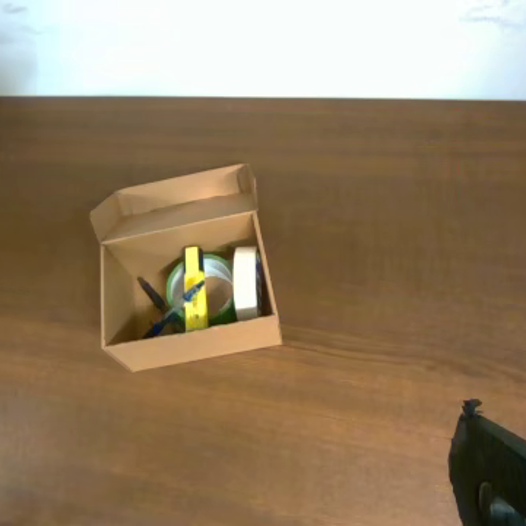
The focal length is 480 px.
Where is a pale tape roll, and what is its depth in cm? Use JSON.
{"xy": [247, 265], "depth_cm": 54.1}
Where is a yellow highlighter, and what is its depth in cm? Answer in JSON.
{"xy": [196, 307], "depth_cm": 55.4}
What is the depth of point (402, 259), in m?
0.608
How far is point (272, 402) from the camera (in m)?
0.551
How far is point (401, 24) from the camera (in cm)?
62.8
